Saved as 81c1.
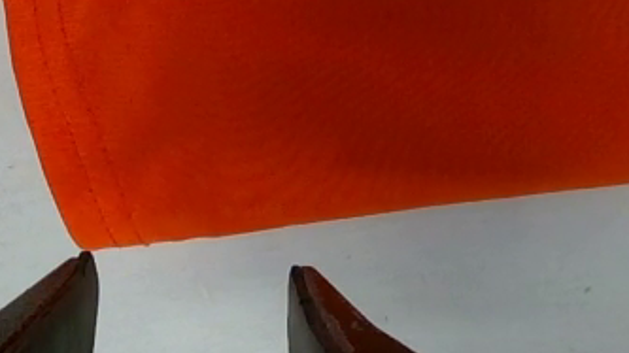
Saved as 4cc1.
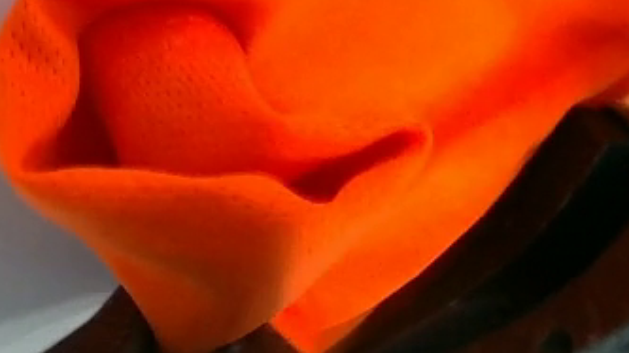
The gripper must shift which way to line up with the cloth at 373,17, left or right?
right
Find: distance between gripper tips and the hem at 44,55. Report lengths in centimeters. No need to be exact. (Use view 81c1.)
7 centimetres
